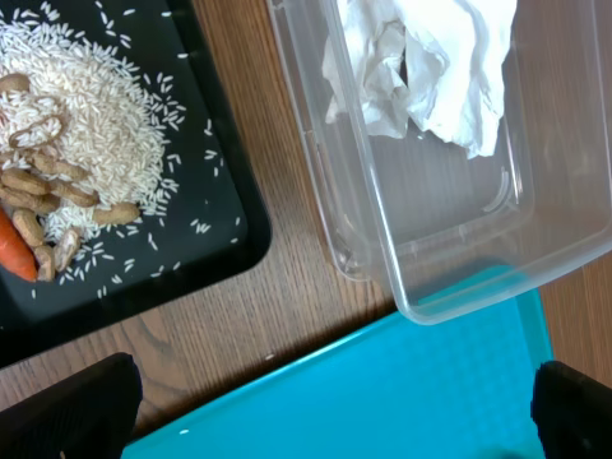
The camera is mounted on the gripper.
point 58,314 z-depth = 27.1 cm
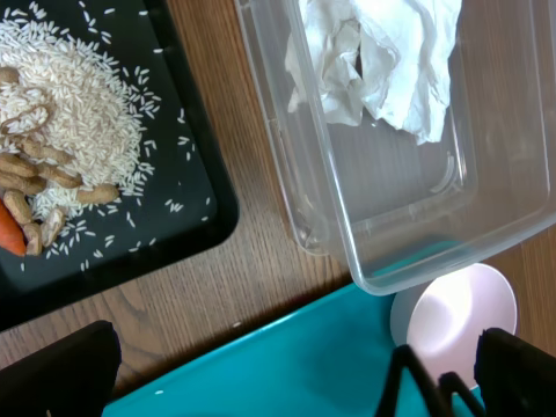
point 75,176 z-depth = 25.5 cm
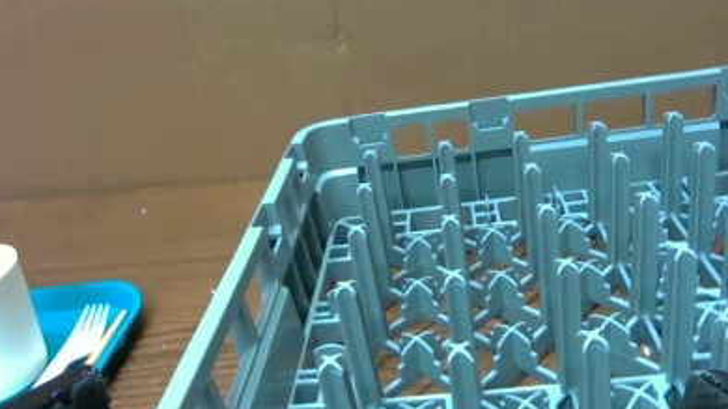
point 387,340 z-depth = 38.3 cm
